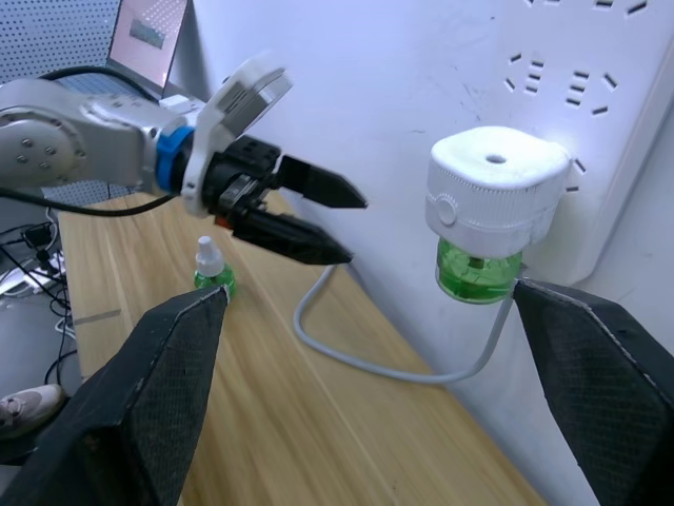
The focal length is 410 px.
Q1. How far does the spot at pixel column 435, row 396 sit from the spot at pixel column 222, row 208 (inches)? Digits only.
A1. 10.7

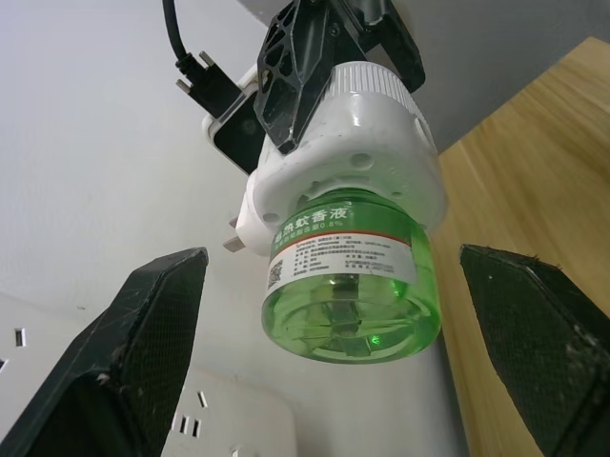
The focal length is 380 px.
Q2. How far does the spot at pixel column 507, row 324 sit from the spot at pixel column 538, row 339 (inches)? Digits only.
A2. 0.4

